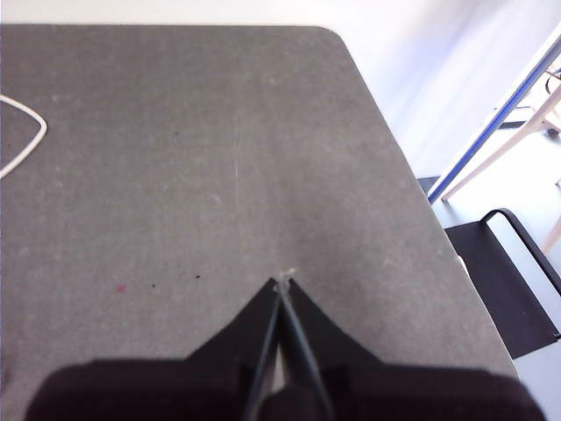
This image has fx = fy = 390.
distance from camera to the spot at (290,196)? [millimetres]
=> 588
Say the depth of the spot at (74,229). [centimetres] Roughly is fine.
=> 49
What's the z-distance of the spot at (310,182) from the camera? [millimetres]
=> 610
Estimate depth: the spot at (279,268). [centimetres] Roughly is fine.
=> 52
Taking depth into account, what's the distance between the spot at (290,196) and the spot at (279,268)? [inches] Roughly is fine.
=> 5
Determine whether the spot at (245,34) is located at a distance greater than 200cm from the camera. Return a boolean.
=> false
